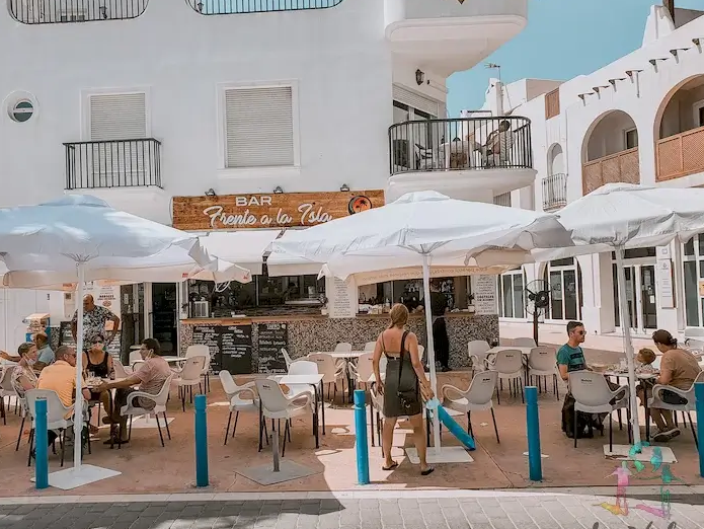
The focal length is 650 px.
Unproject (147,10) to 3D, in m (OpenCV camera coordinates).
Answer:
(-4.89, -6.07, 15.35)

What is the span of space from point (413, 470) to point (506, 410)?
357cm

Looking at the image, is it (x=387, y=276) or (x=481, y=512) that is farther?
(x=387, y=276)

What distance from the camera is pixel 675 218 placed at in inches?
263

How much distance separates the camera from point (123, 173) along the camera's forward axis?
14991 millimetres

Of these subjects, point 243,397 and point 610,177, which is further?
point 610,177

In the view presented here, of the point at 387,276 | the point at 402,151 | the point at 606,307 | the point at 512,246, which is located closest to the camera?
the point at 512,246

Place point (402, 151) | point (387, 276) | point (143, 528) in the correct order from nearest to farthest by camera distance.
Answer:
point (143, 528) < point (387, 276) < point (402, 151)

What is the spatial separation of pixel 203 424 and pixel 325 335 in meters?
8.14

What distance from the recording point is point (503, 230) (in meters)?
6.43

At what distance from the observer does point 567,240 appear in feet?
22.0

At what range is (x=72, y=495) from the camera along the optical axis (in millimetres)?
6251

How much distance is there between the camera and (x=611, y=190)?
298 inches

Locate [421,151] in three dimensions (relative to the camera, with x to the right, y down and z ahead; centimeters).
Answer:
(163, -263, 1514)

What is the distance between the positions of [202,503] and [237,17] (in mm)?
12400

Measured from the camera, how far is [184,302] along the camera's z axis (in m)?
15.0

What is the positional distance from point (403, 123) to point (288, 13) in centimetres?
386

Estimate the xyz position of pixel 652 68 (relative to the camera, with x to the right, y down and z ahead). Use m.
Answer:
(9.08, -5.92, 19.80)

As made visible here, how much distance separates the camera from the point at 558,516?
5389mm

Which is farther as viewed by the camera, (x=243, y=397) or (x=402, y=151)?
(x=402, y=151)

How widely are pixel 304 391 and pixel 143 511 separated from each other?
2.84 metres

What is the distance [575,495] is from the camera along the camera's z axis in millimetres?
5933

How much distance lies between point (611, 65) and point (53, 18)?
57.8ft
